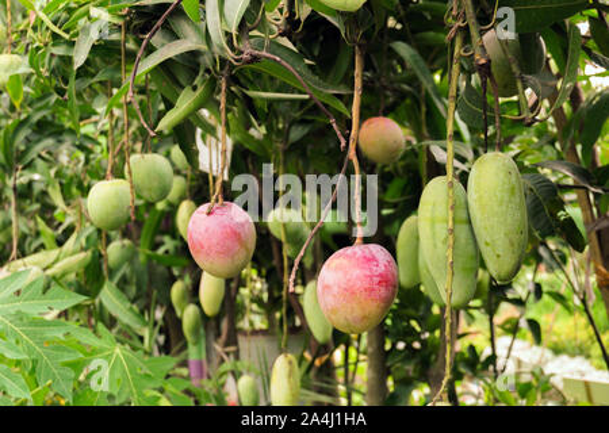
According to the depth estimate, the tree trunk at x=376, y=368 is 2.02 m from the camera.
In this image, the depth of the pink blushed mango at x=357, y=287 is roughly 1.04 m.
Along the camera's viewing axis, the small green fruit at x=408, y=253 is 1.30 m out.
